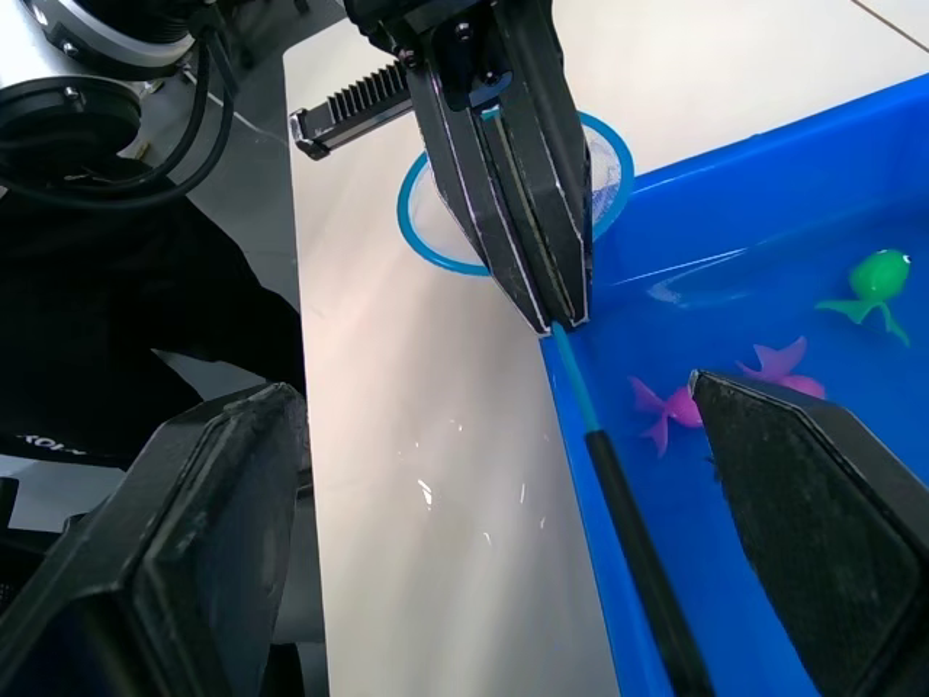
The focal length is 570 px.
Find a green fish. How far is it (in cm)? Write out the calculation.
Pixel: (878, 279)
Endpoints: (865, 317), (893, 250)
Span in the image = sqrt((893 - 865)**2 + (317 - 250)**2) = 73 px
True span ~ 2.9 cm
Depth = focal length * true span / span in the image = 570 * 2.9 / 73 = 22.6 cm
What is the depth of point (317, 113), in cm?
18.7
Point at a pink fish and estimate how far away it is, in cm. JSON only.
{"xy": [659, 407], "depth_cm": 24.3}
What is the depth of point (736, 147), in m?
0.226
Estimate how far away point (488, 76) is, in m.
0.133
